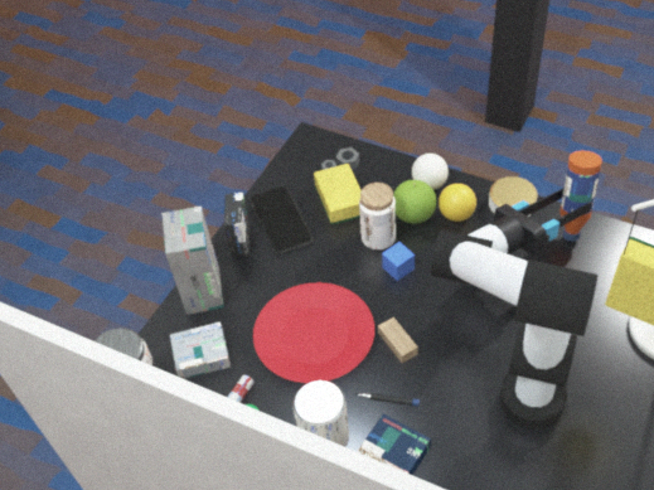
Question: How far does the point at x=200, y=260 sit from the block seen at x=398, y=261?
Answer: 0.33 m

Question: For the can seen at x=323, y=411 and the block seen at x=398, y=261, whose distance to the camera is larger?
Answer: The block

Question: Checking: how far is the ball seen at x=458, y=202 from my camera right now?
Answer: 1.49 m

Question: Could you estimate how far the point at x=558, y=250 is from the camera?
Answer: 1.48 m

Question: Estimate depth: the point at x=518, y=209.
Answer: 1.40 m

